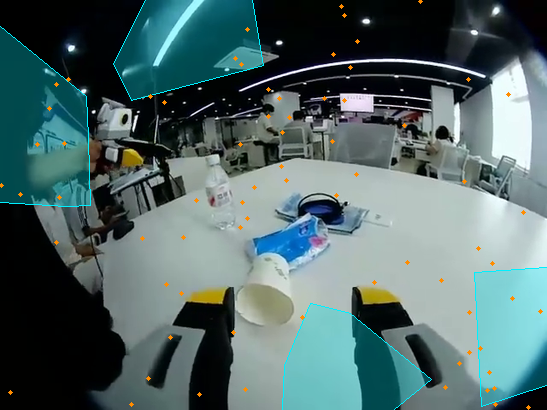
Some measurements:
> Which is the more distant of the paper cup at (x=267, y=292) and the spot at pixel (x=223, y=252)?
the spot at pixel (x=223, y=252)
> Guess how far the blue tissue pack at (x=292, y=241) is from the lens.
32.2cm.
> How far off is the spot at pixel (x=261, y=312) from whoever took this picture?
About 19.4cm from the camera.
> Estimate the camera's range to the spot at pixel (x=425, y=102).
Looks like 369.6cm.
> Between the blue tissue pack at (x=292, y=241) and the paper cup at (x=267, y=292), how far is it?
About 14.9cm.
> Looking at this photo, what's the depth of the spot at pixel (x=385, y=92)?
Maybe 428.4cm.
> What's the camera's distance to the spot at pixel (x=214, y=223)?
43.7cm, roughly.
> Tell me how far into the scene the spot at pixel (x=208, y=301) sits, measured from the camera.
Roughly 7.2cm.
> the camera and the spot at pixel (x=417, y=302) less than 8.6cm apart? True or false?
false
